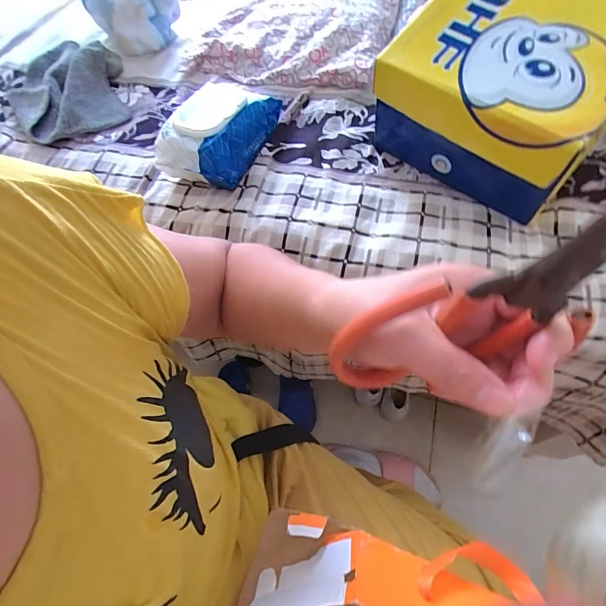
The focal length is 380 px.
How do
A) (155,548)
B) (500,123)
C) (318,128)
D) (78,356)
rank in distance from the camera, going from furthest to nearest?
(318,128)
(500,123)
(155,548)
(78,356)

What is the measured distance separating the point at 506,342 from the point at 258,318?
0.635 ft

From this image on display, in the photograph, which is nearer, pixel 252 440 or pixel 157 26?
pixel 252 440

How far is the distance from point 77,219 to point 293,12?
22.96 inches

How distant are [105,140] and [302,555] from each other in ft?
1.870

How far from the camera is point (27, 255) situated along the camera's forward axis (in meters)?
0.198

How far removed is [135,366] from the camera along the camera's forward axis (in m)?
0.249

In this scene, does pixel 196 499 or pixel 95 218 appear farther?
pixel 196 499

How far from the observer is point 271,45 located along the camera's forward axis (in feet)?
1.957

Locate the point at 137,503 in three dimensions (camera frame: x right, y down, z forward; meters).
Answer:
(-0.101, 0.123, 0.233)

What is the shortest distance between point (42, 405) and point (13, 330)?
1.62 inches

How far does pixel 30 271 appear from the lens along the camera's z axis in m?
0.199

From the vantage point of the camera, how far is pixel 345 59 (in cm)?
55.8

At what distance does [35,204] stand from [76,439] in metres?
0.130

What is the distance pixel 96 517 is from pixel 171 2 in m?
0.755

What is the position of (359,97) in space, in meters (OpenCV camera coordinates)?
(0.082, -0.297, 0.549)

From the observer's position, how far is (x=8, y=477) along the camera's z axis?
0.605ft

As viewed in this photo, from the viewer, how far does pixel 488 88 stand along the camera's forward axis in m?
0.370

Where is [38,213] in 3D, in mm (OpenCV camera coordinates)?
(-143, -48, 205)

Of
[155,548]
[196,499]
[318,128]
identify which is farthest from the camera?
[318,128]

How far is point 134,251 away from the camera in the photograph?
0.259 metres

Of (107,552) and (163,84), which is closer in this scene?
(107,552)

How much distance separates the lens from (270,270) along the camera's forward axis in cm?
30.9
